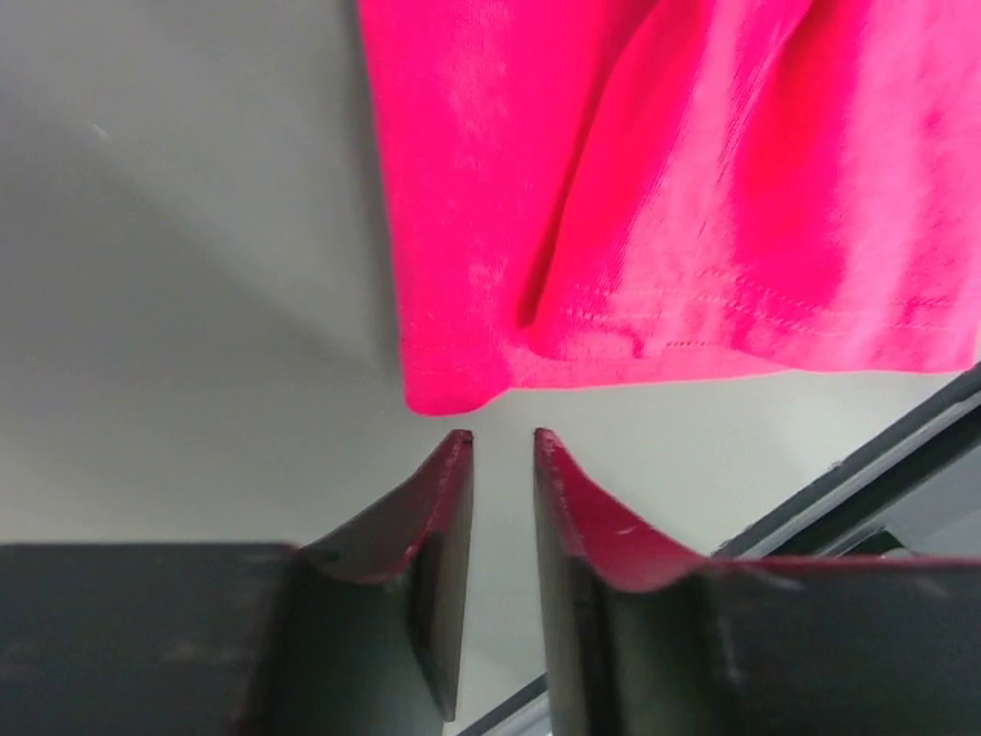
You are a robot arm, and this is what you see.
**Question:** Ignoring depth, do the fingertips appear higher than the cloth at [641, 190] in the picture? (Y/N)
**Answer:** N.

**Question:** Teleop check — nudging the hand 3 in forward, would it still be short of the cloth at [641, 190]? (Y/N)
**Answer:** N

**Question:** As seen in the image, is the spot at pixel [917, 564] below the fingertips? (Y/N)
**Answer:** Y.

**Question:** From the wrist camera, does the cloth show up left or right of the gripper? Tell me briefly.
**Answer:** Hmm, right.

